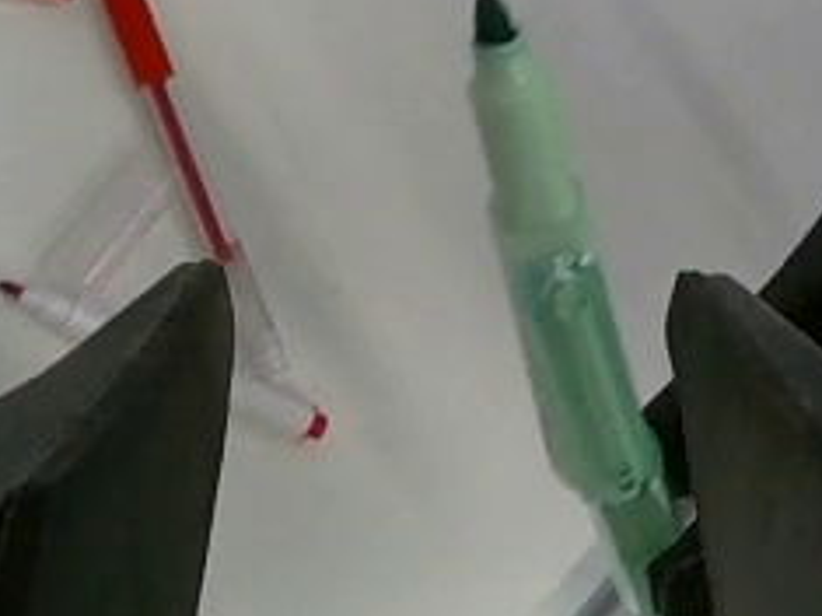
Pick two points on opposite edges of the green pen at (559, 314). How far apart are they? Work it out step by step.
Real span ≈ 1.2 cm
Endpoints: (518, 326), (609, 300)
Span in pixels = √((609 - 518)² + (326 - 300)²) = 95 px
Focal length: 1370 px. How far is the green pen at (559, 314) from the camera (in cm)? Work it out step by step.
Depth = focal length · real span / span in pixels = 1370 · 1.2 / 95 = 17.3 cm
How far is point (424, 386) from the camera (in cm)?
37.7
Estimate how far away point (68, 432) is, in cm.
9.8
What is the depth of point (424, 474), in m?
0.37
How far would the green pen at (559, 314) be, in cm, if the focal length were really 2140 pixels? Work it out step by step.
Depth = focal length · real span / span in pixels = 2140 · 1.2 / 95 = 27.0 cm
